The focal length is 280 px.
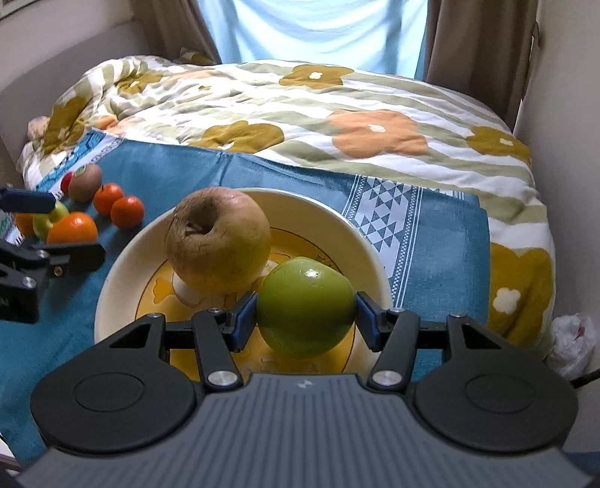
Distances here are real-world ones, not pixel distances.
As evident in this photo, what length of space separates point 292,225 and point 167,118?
90.8cm

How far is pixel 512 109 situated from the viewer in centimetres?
91.8

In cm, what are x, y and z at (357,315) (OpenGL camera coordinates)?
(2.6, -4.0, -12.6)

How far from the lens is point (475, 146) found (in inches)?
26.20

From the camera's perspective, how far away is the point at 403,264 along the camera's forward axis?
21.4 cm

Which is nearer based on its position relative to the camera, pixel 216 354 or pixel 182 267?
pixel 216 354

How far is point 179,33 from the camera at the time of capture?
1.348 m

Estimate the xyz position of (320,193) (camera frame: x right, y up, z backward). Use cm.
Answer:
(1.8, 3.7, -28.0)

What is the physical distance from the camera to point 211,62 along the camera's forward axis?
1.444 meters

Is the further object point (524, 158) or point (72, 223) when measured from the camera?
point (524, 158)

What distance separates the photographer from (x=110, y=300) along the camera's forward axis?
16.5cm

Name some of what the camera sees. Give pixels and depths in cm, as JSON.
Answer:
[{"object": "cream bowl", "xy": [124, 263], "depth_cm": 18.5}, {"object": "apple", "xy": [306, 323], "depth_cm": 11.7}]

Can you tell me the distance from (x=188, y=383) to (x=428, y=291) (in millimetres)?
185

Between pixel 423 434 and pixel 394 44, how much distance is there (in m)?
1.554

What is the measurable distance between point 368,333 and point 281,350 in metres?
0.046

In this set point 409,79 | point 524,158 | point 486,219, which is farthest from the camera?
point 409,79

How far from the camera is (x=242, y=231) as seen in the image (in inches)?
6.43

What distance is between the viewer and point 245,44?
1382 mm
